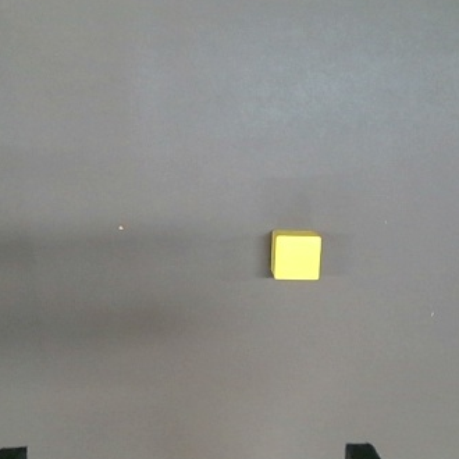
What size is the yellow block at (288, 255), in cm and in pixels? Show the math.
Actual size: about 5.3 cm
Opposite edges: (271, 255), (320, 255)
Apparent size = 320 - 271 = 49 px
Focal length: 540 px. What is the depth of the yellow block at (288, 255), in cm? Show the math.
Distance = focal length * actual size / apparent size = 540 * 5.3 / 49 = 58.4 cm
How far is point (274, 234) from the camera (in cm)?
61.5
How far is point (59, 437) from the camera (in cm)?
69.2
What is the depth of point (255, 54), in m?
0.598
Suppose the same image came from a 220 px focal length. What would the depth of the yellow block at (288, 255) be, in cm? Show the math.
Distance = focal length * actual size / apparent size = 220 * 5.3 / 49 = 23.8 cm
